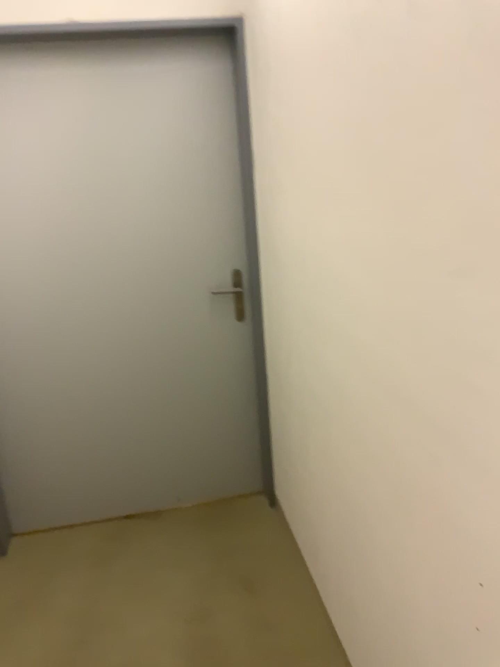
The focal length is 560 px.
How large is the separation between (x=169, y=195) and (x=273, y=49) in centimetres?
73

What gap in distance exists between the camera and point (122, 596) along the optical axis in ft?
6.82

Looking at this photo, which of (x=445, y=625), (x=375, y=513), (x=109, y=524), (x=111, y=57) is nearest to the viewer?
(x=445, y=625)

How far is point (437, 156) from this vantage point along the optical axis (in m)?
0.86

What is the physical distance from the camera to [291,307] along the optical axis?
1868 millimetres

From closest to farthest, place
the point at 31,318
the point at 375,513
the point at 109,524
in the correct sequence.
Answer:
the point at 375,513, the point at 31,318, the point at 109,524

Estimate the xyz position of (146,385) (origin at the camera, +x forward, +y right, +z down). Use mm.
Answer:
(2432, -448, 258)

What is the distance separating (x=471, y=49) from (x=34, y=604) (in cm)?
222

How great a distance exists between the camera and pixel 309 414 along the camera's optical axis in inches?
70.4

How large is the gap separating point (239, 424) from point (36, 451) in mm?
890

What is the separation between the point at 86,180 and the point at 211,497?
151 cm

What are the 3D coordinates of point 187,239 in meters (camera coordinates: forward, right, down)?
(2.31, -0.25, -0.36)

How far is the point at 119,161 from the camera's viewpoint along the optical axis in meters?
2.18

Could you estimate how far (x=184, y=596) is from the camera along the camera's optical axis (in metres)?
2.06

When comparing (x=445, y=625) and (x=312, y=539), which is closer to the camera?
(x=445, y=625)

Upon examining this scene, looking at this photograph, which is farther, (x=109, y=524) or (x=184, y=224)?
(x=109, y=524)

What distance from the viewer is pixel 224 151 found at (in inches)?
88.8

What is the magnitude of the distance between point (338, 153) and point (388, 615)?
107cm

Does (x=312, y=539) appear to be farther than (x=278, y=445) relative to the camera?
No

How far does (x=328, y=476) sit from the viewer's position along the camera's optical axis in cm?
167

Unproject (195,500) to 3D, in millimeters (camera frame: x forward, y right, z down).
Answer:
(2609, -250, 812)

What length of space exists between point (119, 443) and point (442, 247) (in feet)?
6.34

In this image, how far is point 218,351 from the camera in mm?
2459
